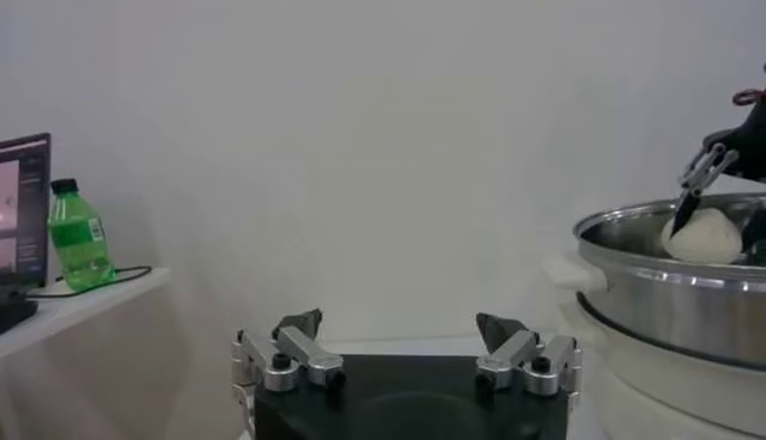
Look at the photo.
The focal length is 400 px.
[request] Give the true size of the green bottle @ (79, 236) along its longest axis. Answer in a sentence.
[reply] End to end, the green bottle @ (79, 236) spans about 0.174 m.
